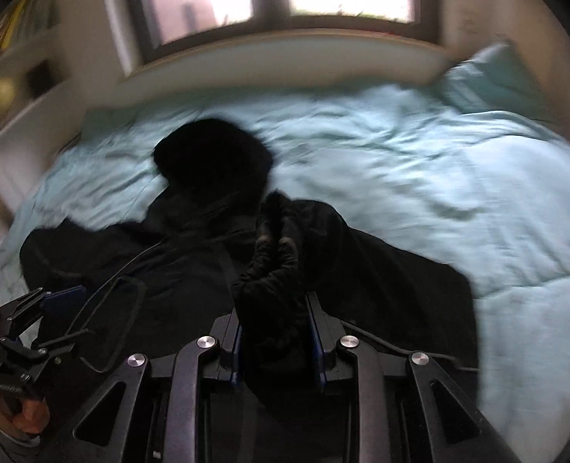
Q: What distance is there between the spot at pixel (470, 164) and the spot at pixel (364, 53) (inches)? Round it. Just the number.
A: 18
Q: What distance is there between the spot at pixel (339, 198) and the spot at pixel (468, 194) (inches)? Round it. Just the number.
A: 9
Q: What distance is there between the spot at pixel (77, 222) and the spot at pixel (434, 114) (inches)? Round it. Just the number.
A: 35
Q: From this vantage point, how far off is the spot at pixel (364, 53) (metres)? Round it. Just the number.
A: 0.52
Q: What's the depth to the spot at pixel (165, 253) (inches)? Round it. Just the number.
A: 13
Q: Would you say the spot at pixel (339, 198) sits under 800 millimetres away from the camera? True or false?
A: true
